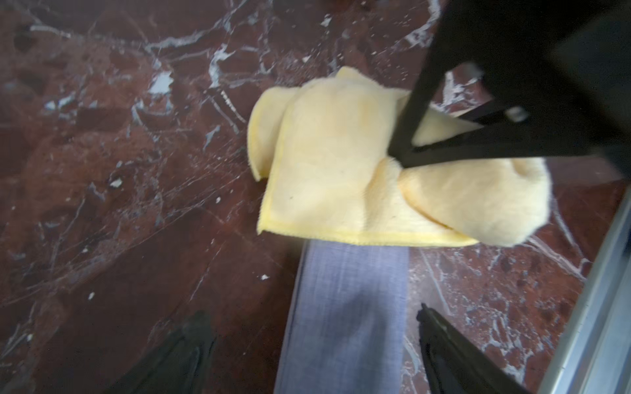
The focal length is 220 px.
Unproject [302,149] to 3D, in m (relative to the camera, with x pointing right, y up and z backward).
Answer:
(-0.007, 0.023, -0.120)

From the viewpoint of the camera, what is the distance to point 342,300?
11.2cm

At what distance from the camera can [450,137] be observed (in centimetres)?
10.9

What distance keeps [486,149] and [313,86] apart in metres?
0.089

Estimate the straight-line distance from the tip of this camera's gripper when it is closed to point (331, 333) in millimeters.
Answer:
19

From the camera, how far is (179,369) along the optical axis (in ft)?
0.248

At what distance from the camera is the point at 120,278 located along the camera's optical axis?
0.133 metres

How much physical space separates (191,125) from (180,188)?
0.047 metres

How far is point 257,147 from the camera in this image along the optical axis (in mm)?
137

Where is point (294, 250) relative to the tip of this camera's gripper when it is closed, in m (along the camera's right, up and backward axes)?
(-0.014, 0.016, -0.057)

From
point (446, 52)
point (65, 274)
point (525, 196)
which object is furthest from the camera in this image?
point (65, 274)

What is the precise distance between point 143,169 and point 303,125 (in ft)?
0.386

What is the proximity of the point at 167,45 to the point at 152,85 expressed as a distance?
38 millimetres

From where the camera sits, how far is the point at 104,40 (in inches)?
6.86

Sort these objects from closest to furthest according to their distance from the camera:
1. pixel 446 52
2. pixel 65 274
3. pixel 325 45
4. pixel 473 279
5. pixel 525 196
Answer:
pixel 446 52 → pixel 525 196 → pixel 65 274 → pixel 473 279 → pixel 325 45

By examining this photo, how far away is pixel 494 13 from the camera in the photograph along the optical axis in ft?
0.200

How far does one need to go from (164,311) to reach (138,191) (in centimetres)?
7.5

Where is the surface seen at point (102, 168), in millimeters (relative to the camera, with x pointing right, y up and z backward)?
(-142, 17, -148)

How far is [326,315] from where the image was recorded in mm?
110

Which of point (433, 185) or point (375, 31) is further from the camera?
point (375, 31)

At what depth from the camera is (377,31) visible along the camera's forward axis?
0.223 meters

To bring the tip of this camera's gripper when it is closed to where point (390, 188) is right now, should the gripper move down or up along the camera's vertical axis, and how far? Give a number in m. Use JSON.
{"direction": "up", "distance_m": 0.054}

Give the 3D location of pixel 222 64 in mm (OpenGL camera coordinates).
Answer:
(-76, 103, -185)

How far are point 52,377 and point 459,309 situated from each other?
24.5 cm

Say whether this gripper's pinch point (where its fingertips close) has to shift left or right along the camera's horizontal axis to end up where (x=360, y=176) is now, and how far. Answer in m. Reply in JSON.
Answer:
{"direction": "right", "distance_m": 0.026}

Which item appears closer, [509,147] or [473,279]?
[509,147]
